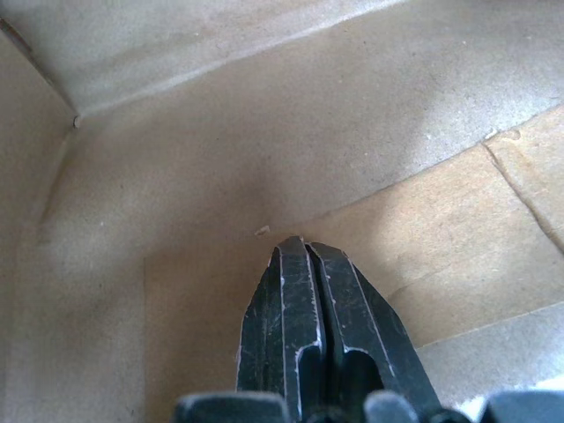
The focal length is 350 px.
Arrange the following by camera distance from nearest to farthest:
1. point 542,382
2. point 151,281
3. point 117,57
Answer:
point 542,382 < point 151,281 < point 117,57

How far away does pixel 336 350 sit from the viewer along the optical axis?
6.1 cm

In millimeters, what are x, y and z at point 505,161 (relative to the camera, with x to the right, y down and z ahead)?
(68, -15, 104)

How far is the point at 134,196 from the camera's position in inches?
4.99

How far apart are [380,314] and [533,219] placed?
2.26 inches

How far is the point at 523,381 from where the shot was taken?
0.245 feet

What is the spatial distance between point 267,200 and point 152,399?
6.6 centimetres

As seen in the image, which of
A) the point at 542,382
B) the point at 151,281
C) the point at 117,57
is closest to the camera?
the point at 542,382

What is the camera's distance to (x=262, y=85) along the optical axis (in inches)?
5.64

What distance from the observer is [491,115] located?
11.3 centimetres

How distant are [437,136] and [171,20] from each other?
0.115 m

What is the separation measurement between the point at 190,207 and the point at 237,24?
83mm

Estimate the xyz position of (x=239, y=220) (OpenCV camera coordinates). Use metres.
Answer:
(-0.013, 0.003, 0.114)

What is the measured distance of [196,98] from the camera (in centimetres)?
14.9

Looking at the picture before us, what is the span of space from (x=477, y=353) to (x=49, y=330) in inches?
4.66

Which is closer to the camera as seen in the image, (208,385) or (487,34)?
(208,385)

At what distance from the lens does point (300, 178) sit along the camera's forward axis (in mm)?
117

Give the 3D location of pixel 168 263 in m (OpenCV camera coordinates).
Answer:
(-0.035, 0.016, 0.111)

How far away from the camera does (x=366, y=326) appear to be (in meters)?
0.063

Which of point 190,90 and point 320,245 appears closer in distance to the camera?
point 320,245

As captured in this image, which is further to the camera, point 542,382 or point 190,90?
point 190,90

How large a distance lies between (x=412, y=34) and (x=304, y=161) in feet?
0.233

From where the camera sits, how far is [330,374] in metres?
0.061
